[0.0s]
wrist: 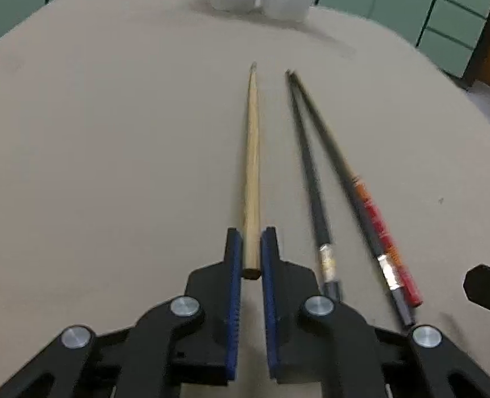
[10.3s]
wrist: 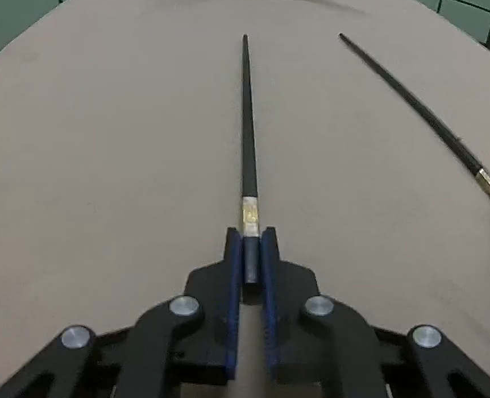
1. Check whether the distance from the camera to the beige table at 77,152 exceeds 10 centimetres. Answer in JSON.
{"answer": true}
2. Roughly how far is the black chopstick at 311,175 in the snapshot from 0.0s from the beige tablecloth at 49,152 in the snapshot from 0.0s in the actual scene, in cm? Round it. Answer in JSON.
{"answer_cm": 16}
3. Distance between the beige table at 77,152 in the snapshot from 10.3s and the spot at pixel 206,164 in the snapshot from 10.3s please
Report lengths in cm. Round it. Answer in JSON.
{"answer_cm": 7}
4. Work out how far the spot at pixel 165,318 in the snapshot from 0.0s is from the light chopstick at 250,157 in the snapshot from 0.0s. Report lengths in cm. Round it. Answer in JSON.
{"answer_cm": 12}
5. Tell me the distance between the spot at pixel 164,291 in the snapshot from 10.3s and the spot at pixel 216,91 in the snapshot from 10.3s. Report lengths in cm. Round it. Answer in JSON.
{"answer_cm": 14}
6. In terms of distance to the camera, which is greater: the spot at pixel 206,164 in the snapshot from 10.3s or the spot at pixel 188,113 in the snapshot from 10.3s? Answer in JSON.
{"answer": "spot at pixel 188,113 in the snapshot from 10.3s"}
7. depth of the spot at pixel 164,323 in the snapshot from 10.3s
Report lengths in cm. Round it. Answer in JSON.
{"answer_cm": 8}
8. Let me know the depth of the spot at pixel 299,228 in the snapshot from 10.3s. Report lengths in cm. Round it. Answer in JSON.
{"answer_cm": 14}
